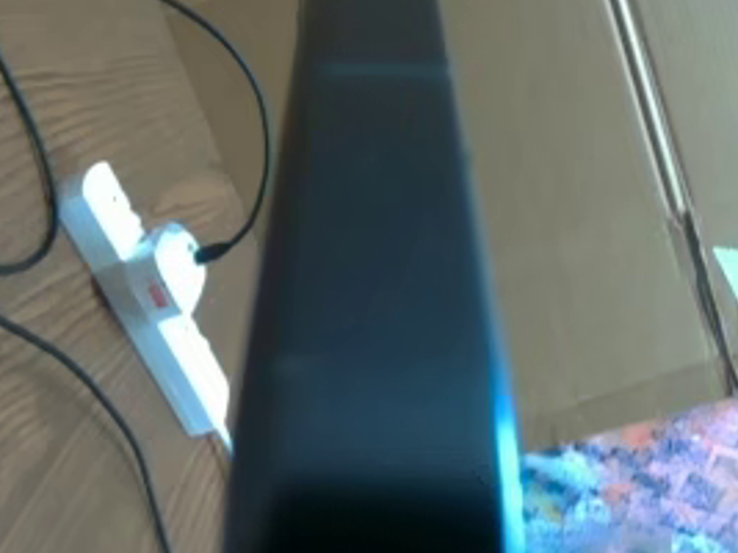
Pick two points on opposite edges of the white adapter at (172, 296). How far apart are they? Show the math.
True span ≈ 6.1 cm
Edges: (125, 325), (203, 278)
Span in the image = sqrt((203 - 125)^2 + (325 - 278)^2) = 91 px
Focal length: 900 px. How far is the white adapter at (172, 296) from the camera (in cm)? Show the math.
Distance = focal length * true span / span in the image = 900 * 6.1 / 91 = 60.3 cm
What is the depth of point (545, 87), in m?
0.917
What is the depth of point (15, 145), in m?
0.546
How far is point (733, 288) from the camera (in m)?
0.947
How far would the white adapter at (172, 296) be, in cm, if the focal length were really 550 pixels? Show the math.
Distance = focal length * true span / span in the image = 550 * 6.1 / 91 = 36.9 cm
